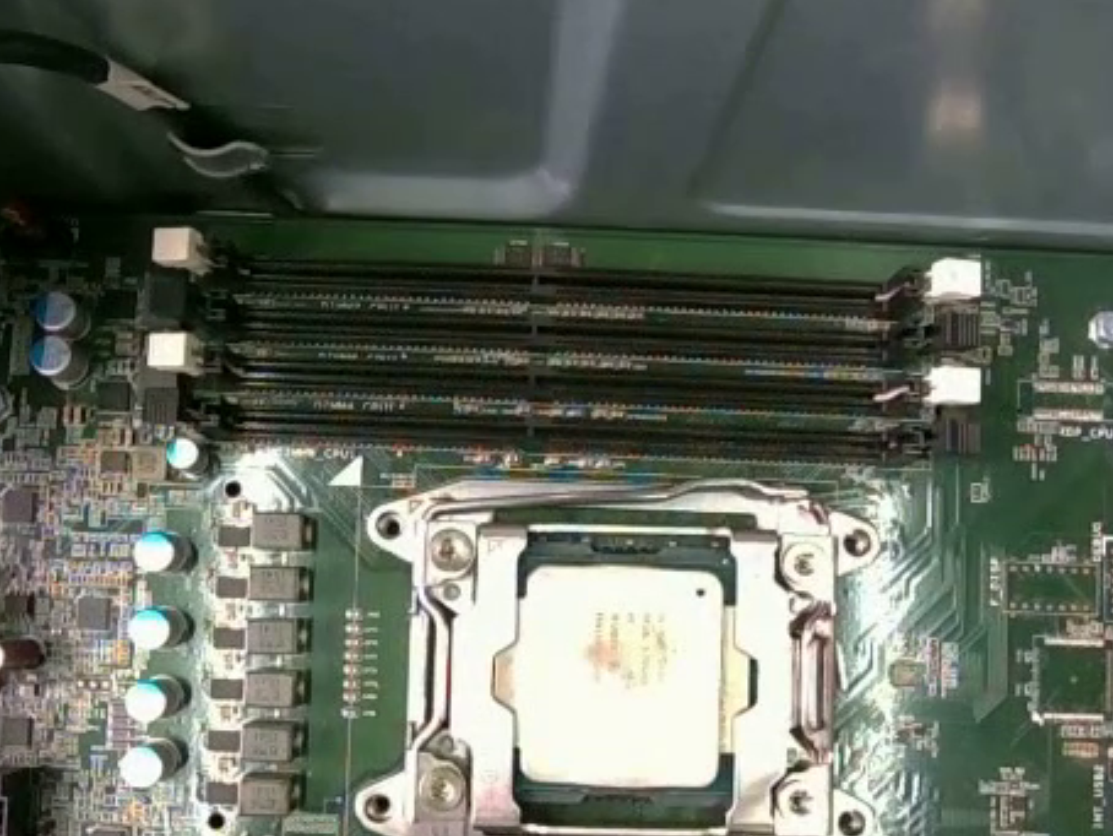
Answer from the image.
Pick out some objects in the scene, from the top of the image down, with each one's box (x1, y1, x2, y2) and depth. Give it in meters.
1. cylindrical capacitor: [32, 289, 91, 341], 0.188 m
2. cylindrical capacitor: [29, 333, 91, 390], 0.188 m
3. black RAM slot: [223, 360, 922, 417], 0.194 m
4. black RAM slot: [218, 409, 929, 466], 0.194 m
5. cylindrical capacitor: [164, 434, 216, 478], 0.187 m
6. cylindrical capacitor: [132, 530, 196, 574], 0.186 m
7. cylindrical capacitor: [127, 606, 191, 652], 0.185 m
8. cylindrical capacitor: [125, 674, 189, 723], 0.185 m
9. cylindrical capacitor: [118, 738, 184, 789], 0.184 m

